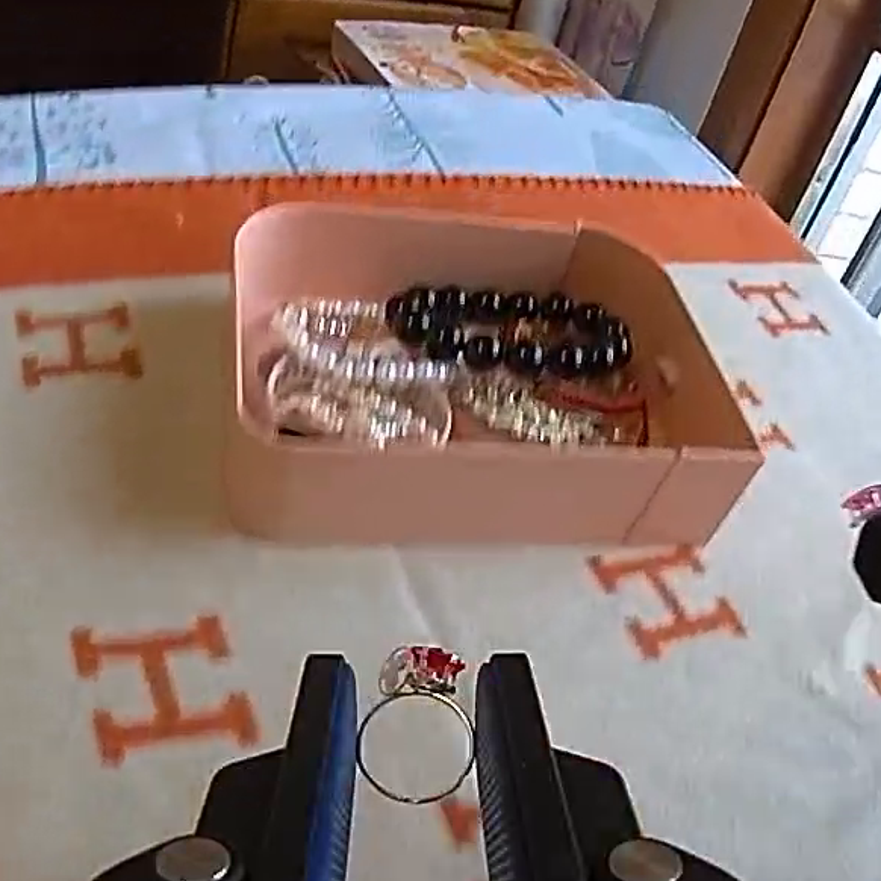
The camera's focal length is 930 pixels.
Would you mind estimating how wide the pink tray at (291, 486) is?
Something like 0.185m.

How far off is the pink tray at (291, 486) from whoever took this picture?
The pink tray at (291, 486) sits about 0.283m away.

